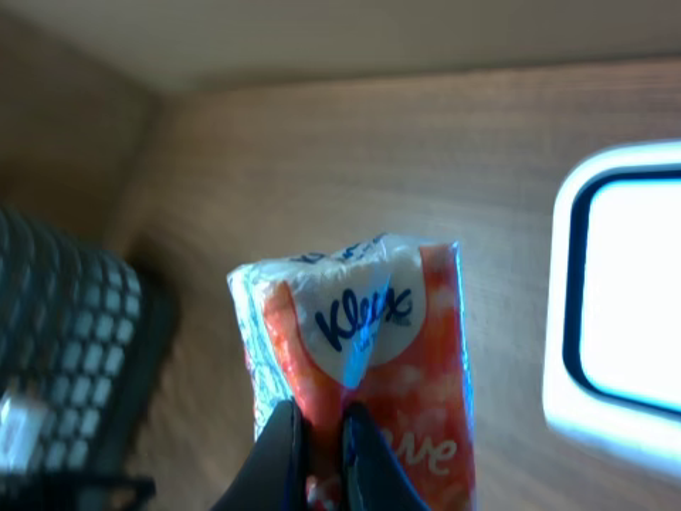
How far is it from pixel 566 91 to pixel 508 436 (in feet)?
0.67

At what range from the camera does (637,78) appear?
255 mm

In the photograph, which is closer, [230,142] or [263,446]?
[263,446]

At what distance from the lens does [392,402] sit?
3.71 inches

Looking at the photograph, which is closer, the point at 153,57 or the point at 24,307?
the point at 24,307

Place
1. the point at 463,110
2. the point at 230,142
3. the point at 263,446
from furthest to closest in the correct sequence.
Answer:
the point at 230,142
the point at 463,110
the point at 263,446

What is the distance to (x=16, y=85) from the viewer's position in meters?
0.65

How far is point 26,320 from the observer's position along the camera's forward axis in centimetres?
40.6

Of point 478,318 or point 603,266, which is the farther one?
point 478,318

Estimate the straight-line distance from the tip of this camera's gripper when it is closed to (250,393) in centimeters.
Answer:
32.3

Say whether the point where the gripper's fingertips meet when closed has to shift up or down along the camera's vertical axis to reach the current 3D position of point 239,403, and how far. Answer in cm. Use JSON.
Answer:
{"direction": "down", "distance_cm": 9.6}

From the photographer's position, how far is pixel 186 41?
49.3 centimetres

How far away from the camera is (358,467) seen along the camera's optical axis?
2.61 inches

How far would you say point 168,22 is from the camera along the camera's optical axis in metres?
0.46

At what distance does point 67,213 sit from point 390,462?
0.81 m

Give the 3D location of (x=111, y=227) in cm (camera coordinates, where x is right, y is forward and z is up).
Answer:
(-37.2, 73.2, 4.5)

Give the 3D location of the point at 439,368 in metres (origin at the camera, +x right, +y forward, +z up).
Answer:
(0.021, 0.098, -0.024)

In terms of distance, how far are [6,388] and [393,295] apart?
0.45 m

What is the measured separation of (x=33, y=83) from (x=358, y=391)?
785mm

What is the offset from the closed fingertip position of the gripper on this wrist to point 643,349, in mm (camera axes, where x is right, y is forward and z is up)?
(108, 66, 2)

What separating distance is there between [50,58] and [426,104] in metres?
0.61

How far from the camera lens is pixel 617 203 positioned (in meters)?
0.17

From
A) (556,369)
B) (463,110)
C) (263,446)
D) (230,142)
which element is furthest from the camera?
(230,142)

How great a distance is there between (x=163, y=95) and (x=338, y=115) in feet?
1.48

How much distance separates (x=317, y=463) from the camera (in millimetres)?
86

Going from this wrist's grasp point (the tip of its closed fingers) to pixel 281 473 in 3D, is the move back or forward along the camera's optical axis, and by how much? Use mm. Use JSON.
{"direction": "back", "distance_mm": 31}

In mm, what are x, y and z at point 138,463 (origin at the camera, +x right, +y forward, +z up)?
(-217, 485, -224)
